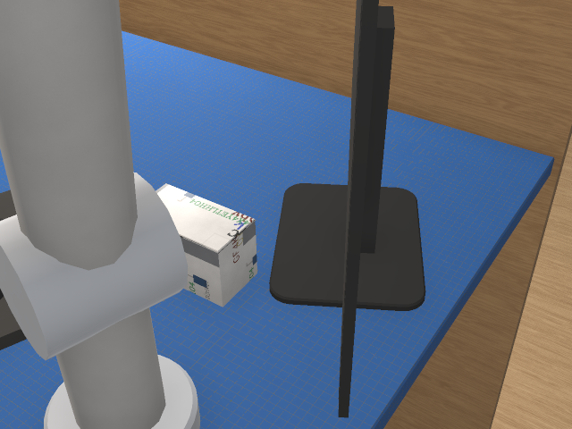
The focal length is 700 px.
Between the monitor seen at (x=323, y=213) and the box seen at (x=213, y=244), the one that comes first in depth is the box.
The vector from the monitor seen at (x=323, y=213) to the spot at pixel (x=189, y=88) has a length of 41.2 centimeters.
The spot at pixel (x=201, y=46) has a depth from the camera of 125.7 centimeters.
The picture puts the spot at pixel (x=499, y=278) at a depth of 114.6 centimeters.
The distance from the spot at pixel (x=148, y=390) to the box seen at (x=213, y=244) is 18.9 centimeters.
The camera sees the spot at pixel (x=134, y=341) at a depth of 52.5 centimeters.
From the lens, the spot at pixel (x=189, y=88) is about 115.8 centimeters away.
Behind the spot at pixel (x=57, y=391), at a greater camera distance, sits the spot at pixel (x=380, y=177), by 12.2 centimeters.
